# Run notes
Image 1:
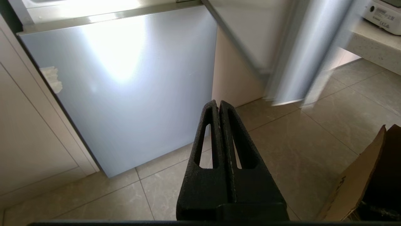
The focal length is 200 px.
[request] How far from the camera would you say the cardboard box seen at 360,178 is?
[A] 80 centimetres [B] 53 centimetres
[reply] [A] 80 centimetres
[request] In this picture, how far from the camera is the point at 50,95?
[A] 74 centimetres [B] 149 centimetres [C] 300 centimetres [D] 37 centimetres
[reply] [A] 74 centimetres
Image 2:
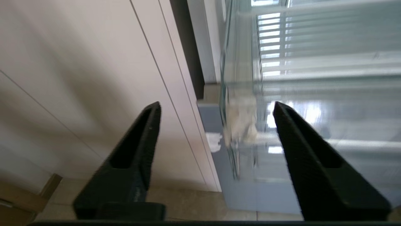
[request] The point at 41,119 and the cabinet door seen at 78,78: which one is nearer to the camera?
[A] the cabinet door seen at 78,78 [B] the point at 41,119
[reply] [A] the cabinet door seen at 78,78
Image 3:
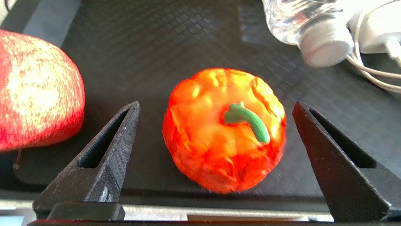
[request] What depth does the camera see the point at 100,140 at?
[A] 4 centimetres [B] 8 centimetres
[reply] [B] 8 centimetres
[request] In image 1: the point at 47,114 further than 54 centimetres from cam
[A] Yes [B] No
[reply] [A] Yes
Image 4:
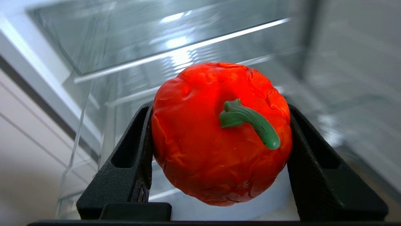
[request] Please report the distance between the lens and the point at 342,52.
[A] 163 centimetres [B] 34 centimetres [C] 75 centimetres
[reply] [B] 34 centimetres
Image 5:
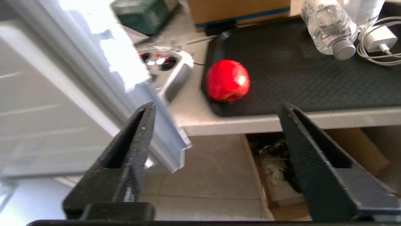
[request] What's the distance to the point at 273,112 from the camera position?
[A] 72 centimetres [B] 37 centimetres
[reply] [B] 37 centimetres
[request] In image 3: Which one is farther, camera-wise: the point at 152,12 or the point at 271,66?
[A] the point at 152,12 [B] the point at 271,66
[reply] [A] the point at 152,12
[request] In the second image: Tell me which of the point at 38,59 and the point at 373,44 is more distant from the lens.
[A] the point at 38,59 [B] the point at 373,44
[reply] [A] the point at 38,59
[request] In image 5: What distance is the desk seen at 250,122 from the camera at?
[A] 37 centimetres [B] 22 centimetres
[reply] [A] 37 centimetres
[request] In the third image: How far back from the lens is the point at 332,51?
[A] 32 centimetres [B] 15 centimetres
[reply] [B] 15 centimetres
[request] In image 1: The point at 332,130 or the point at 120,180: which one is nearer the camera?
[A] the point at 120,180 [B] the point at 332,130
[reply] [A] the point at 120,180
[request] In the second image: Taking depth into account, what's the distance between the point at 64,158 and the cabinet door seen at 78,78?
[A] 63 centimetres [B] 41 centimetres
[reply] [A] 63 centimetres
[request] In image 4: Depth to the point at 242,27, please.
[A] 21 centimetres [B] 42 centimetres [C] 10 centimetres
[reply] [B] 42 centimetres
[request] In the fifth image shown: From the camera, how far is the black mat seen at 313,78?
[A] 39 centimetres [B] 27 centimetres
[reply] [A] 39 centimetres
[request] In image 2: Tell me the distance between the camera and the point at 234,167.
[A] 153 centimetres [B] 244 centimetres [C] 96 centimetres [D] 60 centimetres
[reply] [D] 60 centimetres
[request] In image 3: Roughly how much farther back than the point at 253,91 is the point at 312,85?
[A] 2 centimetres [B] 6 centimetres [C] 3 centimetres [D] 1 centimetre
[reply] [B] 6 centimetres
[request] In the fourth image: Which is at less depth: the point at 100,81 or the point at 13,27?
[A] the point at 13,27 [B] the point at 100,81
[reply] [A] the point at 13,27
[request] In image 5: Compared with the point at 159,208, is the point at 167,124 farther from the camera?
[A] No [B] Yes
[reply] [A] No
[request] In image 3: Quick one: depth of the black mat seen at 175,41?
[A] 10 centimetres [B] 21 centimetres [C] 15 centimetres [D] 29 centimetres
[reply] [B] 21 centimetres
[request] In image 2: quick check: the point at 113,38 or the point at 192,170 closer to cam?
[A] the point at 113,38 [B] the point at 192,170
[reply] [A] the point at 113,38
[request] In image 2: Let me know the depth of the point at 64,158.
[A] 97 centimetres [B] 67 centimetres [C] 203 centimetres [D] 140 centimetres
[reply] [A] 97 centimetres
